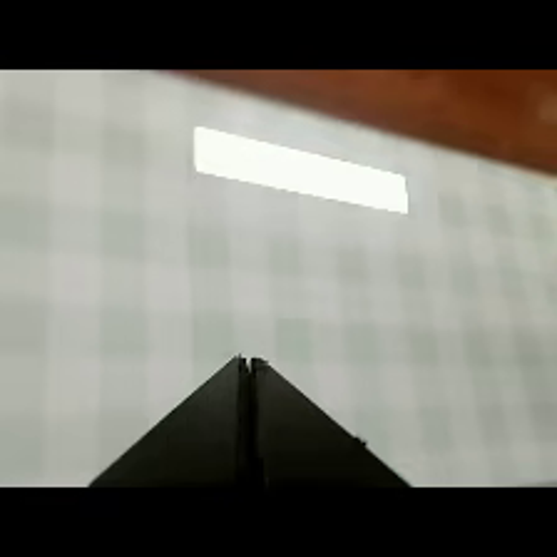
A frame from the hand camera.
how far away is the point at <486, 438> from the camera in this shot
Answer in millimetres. That's 591 millimetres.
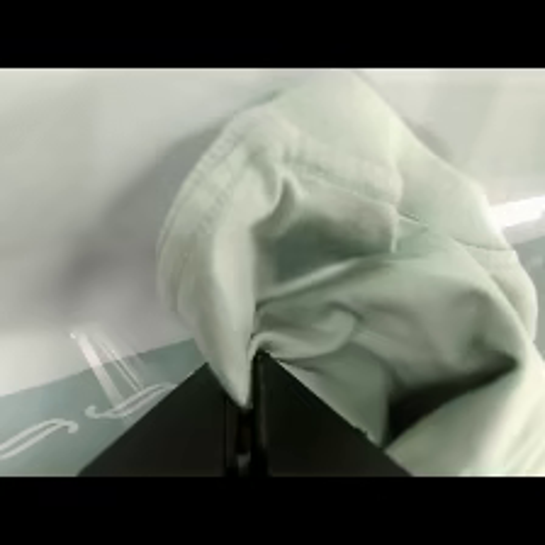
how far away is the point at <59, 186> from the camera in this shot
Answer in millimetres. That's 133 millimetres.
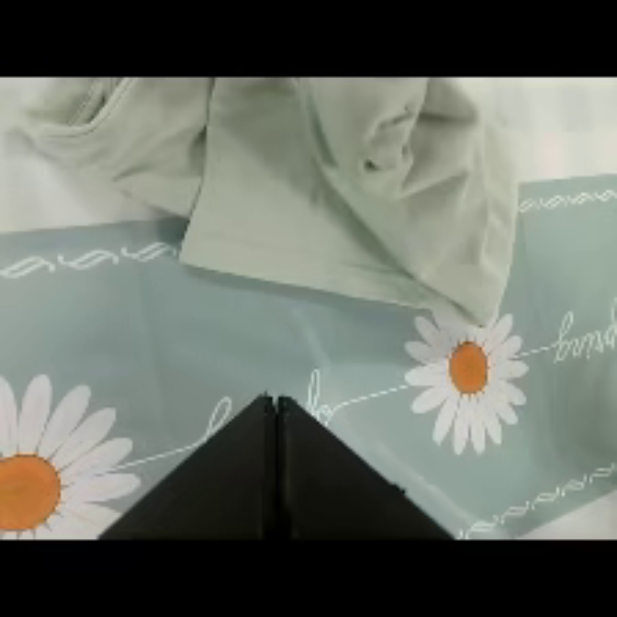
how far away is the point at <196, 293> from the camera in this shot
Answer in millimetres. That's 385 millimetres.
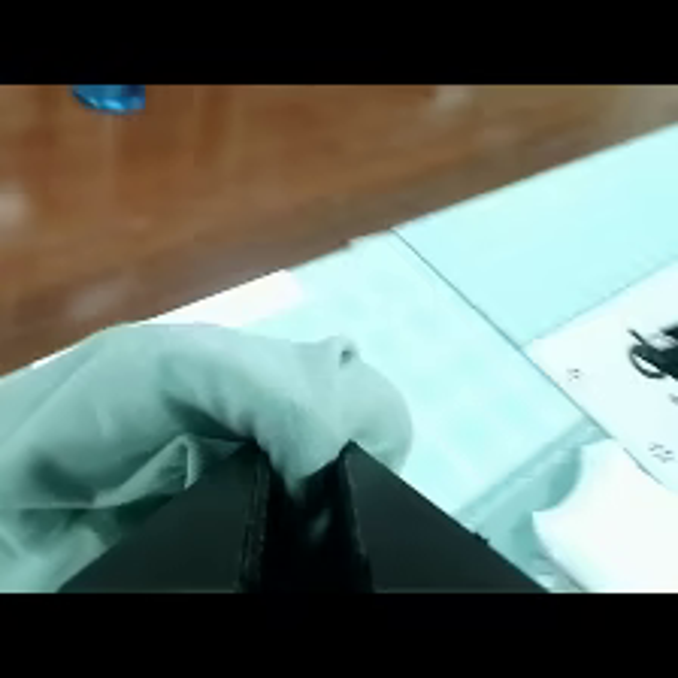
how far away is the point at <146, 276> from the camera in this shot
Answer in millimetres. That's 845 millimetres.
